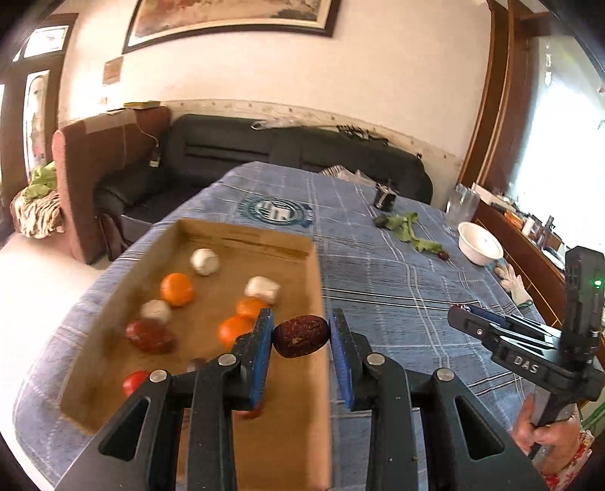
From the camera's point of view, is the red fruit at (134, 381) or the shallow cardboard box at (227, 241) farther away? The shallow cardboard box.
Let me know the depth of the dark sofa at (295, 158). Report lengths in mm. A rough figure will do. 1300 millimeters.
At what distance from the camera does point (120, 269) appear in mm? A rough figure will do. 236 millimeters.
